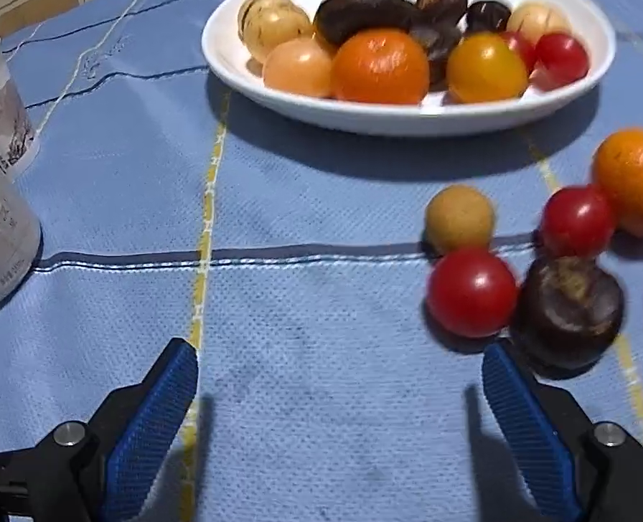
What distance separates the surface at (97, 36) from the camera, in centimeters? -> 36.5 centimeters
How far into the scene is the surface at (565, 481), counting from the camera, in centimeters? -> 6.5 centimeters
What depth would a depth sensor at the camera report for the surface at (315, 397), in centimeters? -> 14.1 centimeters
